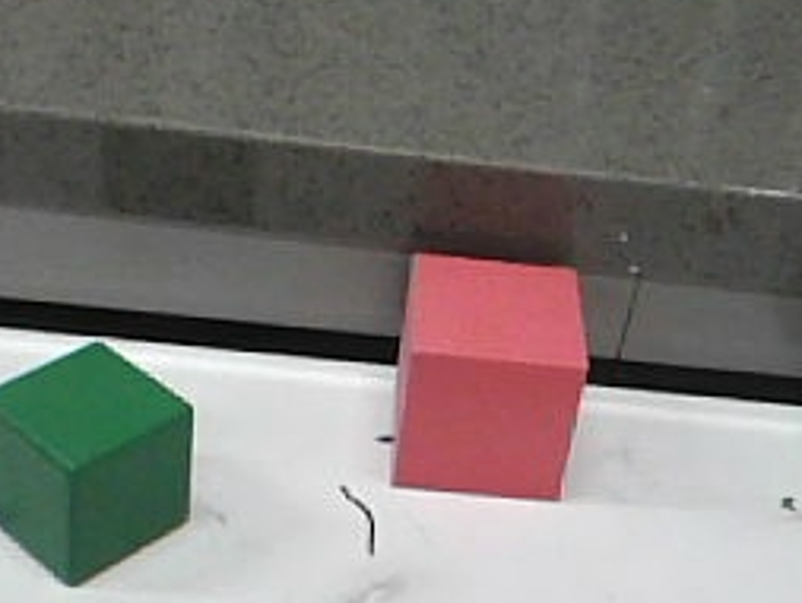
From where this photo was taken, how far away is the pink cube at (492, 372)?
50.7 centimeters.
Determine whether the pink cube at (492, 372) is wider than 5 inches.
No.
